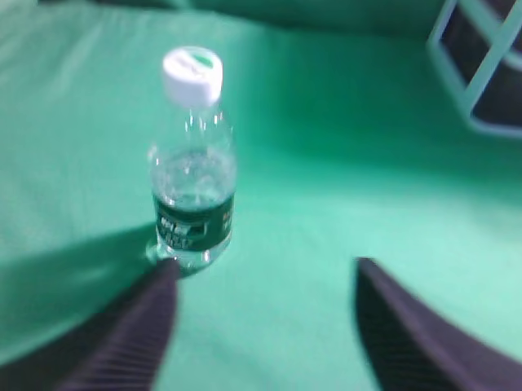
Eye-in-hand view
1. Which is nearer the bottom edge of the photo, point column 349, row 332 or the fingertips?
Point column 349, row 332 is closer to the bottom edge than the fingertips.
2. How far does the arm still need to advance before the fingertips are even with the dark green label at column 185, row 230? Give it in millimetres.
It's 146 mm.
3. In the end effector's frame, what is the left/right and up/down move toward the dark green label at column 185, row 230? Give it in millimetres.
Aligning the claw with the dark green label at column 185, row 230 in the gripper's frame takes 55 mm to the left and 58 mm down.
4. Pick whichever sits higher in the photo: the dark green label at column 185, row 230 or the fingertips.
In the photo, the dark green label at column 185, row 230 appears higher than the fingertips.
